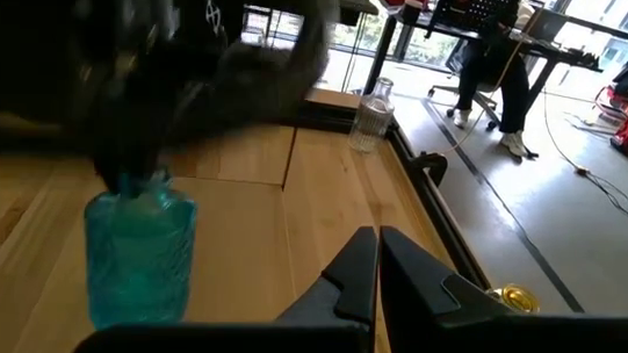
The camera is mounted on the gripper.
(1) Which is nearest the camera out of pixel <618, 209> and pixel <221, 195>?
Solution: Pixel <221, 195>
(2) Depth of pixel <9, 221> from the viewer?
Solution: About 0.402m
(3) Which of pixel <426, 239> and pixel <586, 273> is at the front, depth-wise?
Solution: Pixel <426, 239>
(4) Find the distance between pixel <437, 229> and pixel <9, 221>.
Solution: About 0.508m
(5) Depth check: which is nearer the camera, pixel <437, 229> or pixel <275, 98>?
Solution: Pixel <275, 98>
